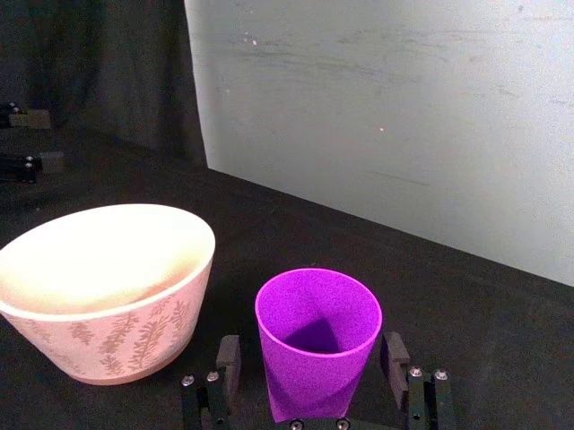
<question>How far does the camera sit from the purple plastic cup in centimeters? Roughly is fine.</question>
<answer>22</answer>
